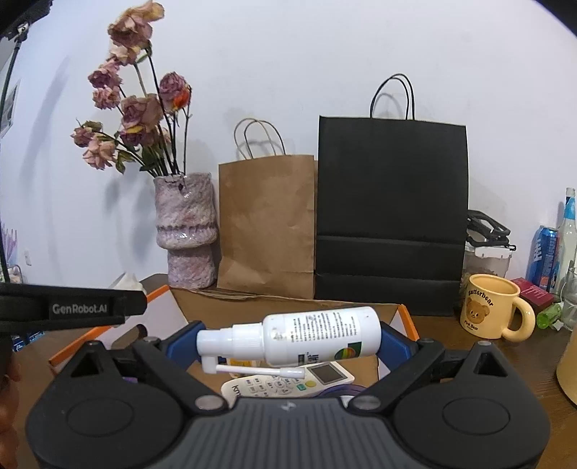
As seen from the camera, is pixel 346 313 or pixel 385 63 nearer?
pixel 346 313

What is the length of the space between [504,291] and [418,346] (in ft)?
1.294

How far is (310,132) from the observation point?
488 mm

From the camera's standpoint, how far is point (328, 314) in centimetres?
12.4

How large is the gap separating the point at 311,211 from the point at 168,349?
1.332 ft

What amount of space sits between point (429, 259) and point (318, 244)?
18.4 cm

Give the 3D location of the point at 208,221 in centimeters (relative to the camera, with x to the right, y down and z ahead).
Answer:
(-16.1, -7.7, 51.1)

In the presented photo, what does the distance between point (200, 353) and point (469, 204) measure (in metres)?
0.548

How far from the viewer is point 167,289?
358 mm

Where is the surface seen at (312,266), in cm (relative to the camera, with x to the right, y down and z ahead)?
(4.1, 1.1, 48.1)

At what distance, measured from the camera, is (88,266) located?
771 millimetres

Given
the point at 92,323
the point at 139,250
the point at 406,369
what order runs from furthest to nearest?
the point at 139,250 > the point at 92,323 > the point at 406,369

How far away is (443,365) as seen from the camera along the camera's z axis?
7.7 centimetres

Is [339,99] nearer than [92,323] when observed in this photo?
No

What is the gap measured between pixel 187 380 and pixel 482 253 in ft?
1.504

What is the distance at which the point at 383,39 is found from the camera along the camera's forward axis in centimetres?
38.7

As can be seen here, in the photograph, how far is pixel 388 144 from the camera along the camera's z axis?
1.212 feet

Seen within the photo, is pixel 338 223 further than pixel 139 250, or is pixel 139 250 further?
pixel 139 250

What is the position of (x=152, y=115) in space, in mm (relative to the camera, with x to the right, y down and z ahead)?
(-234, -246, 364)

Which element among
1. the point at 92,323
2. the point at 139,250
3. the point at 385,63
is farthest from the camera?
the point at 139,250

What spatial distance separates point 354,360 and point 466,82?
0.573 meters

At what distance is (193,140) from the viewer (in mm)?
551

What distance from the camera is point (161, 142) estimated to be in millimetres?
441
